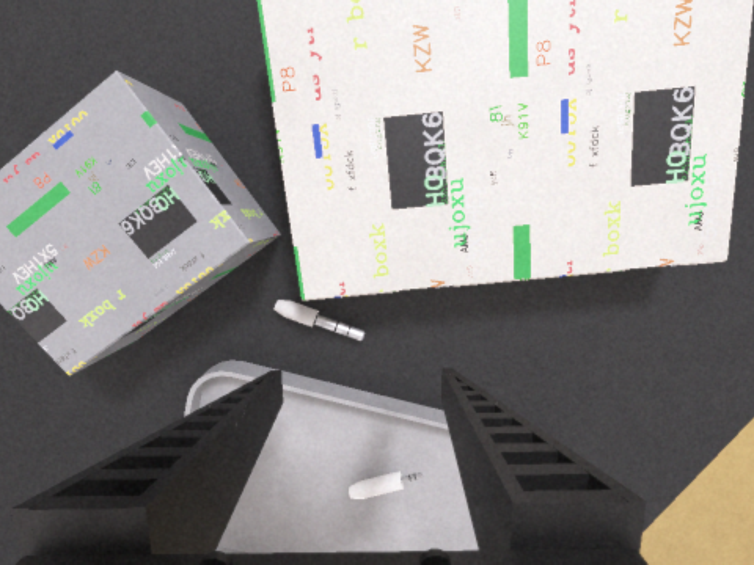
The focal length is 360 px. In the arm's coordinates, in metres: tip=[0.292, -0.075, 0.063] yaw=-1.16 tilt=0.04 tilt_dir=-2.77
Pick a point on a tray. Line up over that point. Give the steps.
Tray: pixel (336, 459)
Going straight down, the gripper lands at: (370, 322)
Offset right in the picture ≈ -0.023 m
Offset up in the picture ≈ -0.090 m
Picture right, in the arm's axes = (cos(yaw), sin(yaw)) = (cos(-1.16), sin(-1.16)) = (0.399, -0.917)
Picture up, in the arm's axes = (-sin(yaw), cos(yaw)) = (0.917, 0.399)
Move = offset right × picture right + offset up × picture up = -0.023 × (0.399, -0.917) + (-0.090) × (0.917, 0.399) = (-0.092, -0.015) m
Target = tip + move = (0.292, -0.075) + (-0.092, -0.015) = (0.200, -0.090) m
Length of the move = √((-0.092)² + (-0.015)²) = 0.093 m
Already lined up (within 0.02 m)? 0.093 ≥ 0.02, so no
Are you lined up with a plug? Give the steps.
Plug: pixel (316, 319)
Going straight down, the gripper lands at: (370, 322)
Offset right in the picture ≈ -0.031 m
Offset up in the picture ≈ 0.005 m
Picture right, in the arm's axes = (cos(yaw), sin(yaw)) = (cos(-1.16), sin(-1.16)) = (0.399, -0.917)
Picture up, in the arm's axes = (-sin(yaw), cos(yaw)) = (0.917, 0.399)
Move = offset right × picture right + offset up × picture up = -0.031 × (0.399, -0.917) + 0.005 × (0.917, 0.399) = (-0.008, 0.030) m
Target = tip + move = (0.292, -0.075) + (-0.008, 0.030) = (0.284, -0.045) m
Length of the move = √((-0.008)² + 0.030²) = 0.031 m
Lined up (within 0.02 m)? 0.031 ≥ 0.02, so no
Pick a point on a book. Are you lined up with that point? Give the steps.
Book: pixel (503, 137)
Going straight down, the gripper lands at: (370, 322)
Offset right in the picture ≈ 0.063 m
Offset up in the picture ≈ 0.097 m
Picture right, in the arm's axes = (cos(yaw), sin(yaw)) = (cos(-1.16), sin(-1.16)) = (0.399, -0.917)
Picture up, in the arm's axes = (-sin(yaw), cos(yaw)) = (0.917, 0.399)
Move = offset right × picture right + offset up × picture up = 0.063 × (0.399, -0.917) + 0.097 × (0.917, 0.399) = (0.114, -0.019) m
Target = tip + move = (0.292, -0.075) + (0.114, -0.019) = (0.406, -0.094) m
Length of the move = √(0.114² + (-0.019)²) = 0.116 m
Lined up (within 0.02 m)? 0.116 ≥ 0.02, so no
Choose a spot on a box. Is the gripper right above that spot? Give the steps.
Box: pixel (107, 223)
Going straight down, the gripper lands at: (370, 322)
Offset right in the picture ≈ -0.109 m
Offset up in the picture ≈ 0.062 m
Picture right, in the arm's axes = (cos(yaw), sin(yaw)) = (cos(-1.16), sin(-1.16)) = (0.399, -0.917)
Picture up, in the arm's axes = (-sin(yaw), cos(yaw)) = (0.917, 0.399)
Move = offset right × picture right + offset up × picture up = -0.109 × (0.399, -0.917) + 0.062 × (0.917, 0.399) = (0.013, 0.125) m
Target = tip + move = (0.292, -0.075) + (0.013, 0.125) = (0.305, 0.050) m
Length of the move = √(0.013² + 0.125²) = 0.126 m
Lined up (within 0.02 m)? 0.126 ≥ 0.02, so no
